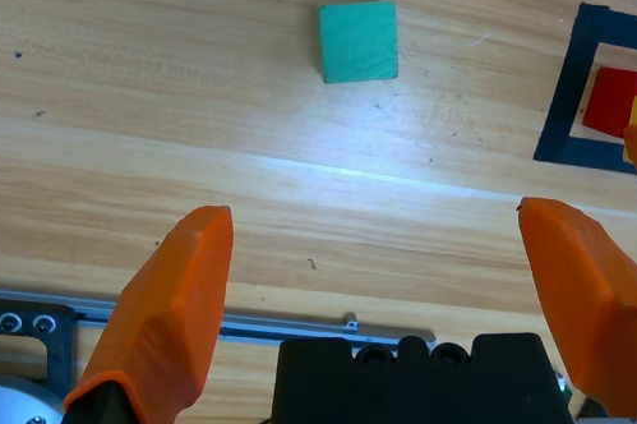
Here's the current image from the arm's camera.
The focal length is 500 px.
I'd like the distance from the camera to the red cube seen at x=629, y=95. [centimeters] Roughly 29.8 cm from the viewpoint.
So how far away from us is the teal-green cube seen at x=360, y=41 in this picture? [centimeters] The camera is 26.5 cm from the teal-green cube seen at x=360, y=41.
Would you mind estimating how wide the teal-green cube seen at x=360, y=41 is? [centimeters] Somewhere near 4.1 cm.
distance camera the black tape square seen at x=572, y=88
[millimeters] It's roughly 329 mm from the lens.
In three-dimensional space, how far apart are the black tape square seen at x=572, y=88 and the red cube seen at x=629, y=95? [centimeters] About 3.9 cm.
